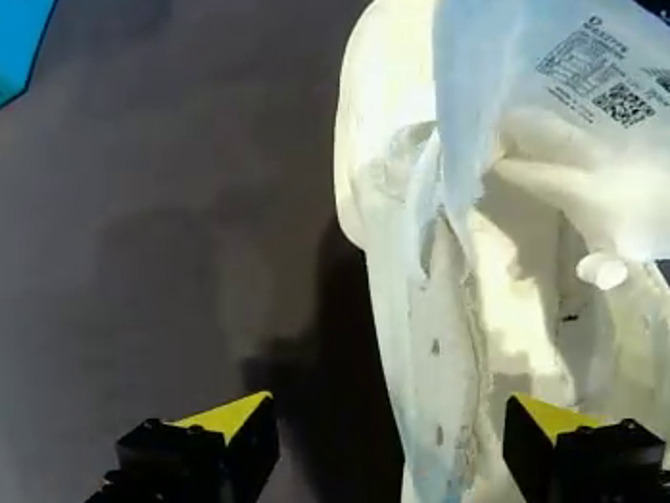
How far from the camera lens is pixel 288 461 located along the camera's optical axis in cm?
17.4

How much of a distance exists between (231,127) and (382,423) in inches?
6.52

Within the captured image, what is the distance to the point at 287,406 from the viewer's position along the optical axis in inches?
7.06

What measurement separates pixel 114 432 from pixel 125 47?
24.3 cm

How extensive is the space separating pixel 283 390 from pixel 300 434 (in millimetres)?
23

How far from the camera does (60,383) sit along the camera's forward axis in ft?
0.65

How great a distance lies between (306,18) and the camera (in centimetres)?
21.1

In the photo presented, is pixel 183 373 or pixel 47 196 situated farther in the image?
pixel 47 196

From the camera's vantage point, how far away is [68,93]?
231mm

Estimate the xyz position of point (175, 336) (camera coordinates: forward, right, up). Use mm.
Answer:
(192, -81, -43)

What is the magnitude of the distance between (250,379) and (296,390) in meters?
0.02

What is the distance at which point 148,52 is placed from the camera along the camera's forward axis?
22.4 cm

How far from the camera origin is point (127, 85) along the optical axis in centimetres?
22.2

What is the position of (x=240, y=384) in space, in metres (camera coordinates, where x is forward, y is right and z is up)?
(0.183, -0.046, -0.063)

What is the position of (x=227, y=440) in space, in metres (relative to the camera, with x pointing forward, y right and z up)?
(0.083, -0.025, -0.042)

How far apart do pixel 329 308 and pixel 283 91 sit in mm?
115

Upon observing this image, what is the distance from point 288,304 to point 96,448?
0.15 metres

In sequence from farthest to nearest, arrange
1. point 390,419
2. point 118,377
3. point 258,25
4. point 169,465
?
point 258,25
point 118,377
point 390,419
point 169,465

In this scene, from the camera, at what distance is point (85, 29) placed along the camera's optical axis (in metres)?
0.24

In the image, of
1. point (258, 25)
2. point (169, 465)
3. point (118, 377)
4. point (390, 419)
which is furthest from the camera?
point (258, 25)

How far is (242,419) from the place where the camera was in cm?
9.4

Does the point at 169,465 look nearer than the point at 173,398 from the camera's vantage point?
Yes

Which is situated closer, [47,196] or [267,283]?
[267,283]
